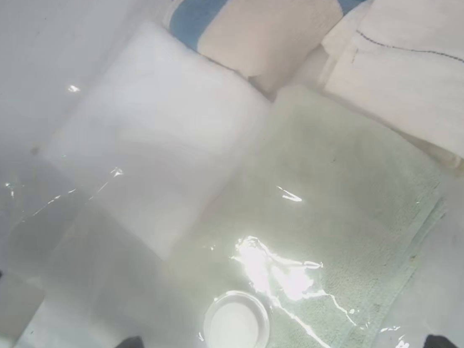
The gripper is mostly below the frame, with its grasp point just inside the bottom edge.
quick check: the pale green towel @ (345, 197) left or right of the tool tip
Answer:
Right
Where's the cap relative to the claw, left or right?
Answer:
Left
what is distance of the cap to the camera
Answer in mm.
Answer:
Approx. 225 mm
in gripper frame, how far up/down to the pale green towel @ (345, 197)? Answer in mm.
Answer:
28 mm down
